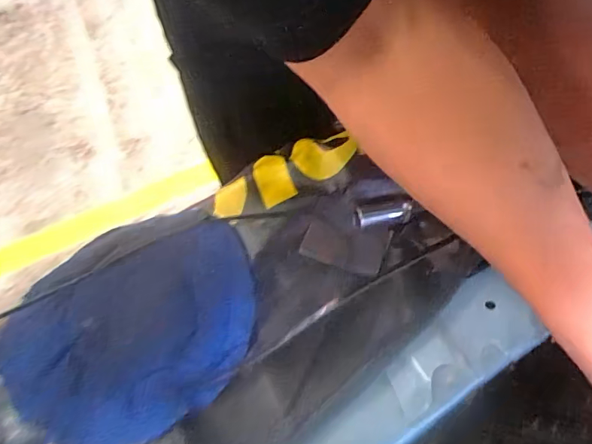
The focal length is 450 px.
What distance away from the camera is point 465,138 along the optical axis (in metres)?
0.231

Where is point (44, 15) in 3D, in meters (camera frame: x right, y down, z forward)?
(-1.109, -0.922, 2.150)

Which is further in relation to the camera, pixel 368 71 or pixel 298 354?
pixel 298 354

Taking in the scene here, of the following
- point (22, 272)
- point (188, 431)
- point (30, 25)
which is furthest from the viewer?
point (30, 25)

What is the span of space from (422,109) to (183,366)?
0.806 ft

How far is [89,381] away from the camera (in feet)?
1.119

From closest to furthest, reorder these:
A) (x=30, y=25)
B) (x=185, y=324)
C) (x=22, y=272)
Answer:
1. (x=185, y=324)
2. (x=22, y=272)
3. (x=30, y=25)

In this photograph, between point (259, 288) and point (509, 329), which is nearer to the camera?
point (509, 329)

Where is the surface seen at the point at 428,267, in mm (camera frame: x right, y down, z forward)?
(103, 35, 345)

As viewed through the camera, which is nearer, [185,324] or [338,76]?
[338,76]

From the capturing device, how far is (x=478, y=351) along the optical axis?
31.9 centimetres

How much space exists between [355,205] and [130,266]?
193 millimetres

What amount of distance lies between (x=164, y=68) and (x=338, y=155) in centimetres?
172.7

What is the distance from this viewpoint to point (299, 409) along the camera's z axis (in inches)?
12.43

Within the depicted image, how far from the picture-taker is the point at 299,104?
0.564 metres

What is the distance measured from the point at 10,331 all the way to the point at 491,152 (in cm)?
35.6

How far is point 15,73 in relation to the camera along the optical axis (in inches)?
75.63

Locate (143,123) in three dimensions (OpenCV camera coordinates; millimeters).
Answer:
(-550, -360, 1731)

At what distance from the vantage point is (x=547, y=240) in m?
0.229

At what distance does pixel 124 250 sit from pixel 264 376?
0.160 metres

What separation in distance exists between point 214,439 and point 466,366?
179mm

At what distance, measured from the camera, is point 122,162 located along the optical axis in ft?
5.176

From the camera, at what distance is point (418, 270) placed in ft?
1.140
